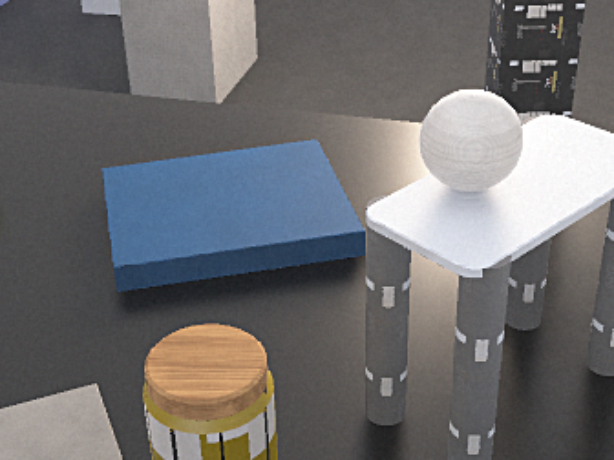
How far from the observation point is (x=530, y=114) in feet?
3.083

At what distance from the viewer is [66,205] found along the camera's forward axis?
96.6 centimetres

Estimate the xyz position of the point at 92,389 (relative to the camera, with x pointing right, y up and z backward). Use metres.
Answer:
(-0.149, -0.110, -0.695)

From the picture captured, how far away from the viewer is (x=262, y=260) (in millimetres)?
860

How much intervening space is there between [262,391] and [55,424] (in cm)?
19.2

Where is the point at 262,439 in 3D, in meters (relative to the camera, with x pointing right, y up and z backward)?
(-0.025, -0.113, -0.552)

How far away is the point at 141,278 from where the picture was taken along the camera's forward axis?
0.842 meters

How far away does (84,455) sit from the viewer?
2.106 ft

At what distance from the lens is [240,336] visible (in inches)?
22.26

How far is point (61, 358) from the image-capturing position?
77.3cm

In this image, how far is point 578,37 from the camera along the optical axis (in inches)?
35.43
